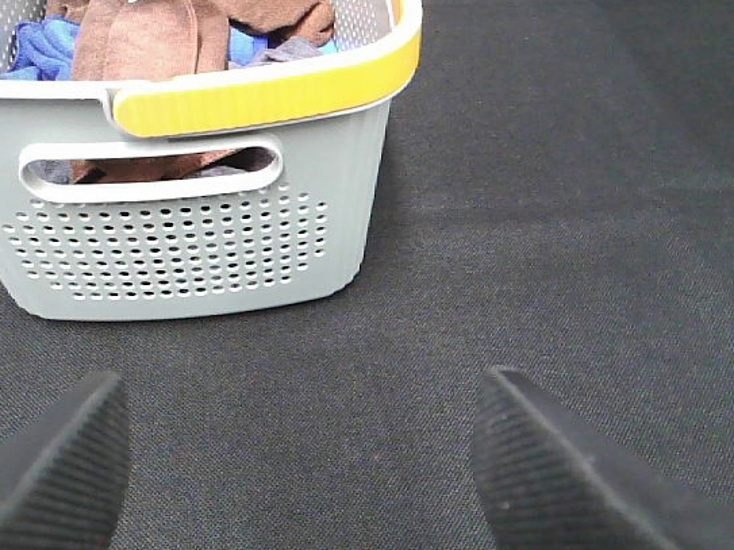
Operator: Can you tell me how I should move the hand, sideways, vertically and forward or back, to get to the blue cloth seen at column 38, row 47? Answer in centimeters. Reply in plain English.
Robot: 18cm left, 3cm up and 40cm forward to reach the blue cloth seen at column 38, row 47.
